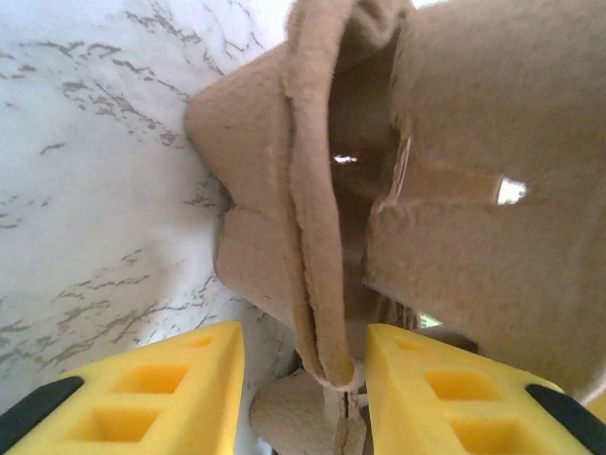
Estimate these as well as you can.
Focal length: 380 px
* **further back: the spot at pixel (500, 429) or the spot at pixel (218, 224):** the spot at pixel (218, 224)
* **the spot at pixel (81, 133) camera distance:** 7.6 centimetres
* **d(the spot at pixel (504, 327), the spot at pixel (500, 429)):** 1.9 centimetres
* **distance camera to the spot at pixel (79, 207):** 7.7 centimetres
* **est. distance the spot at pixel (108, 36) to the spot at pixel (81, 133):** 2.2 centimetres
* **sensor-to-spot at pixel (504, 327) distance:** 7.0 centimetres
* **viewer distance to the spot at pixel (108, 36):** 7.9 centimetres
* **distance camera to the spot at pixel (425, 171):** 7.9 centimetres
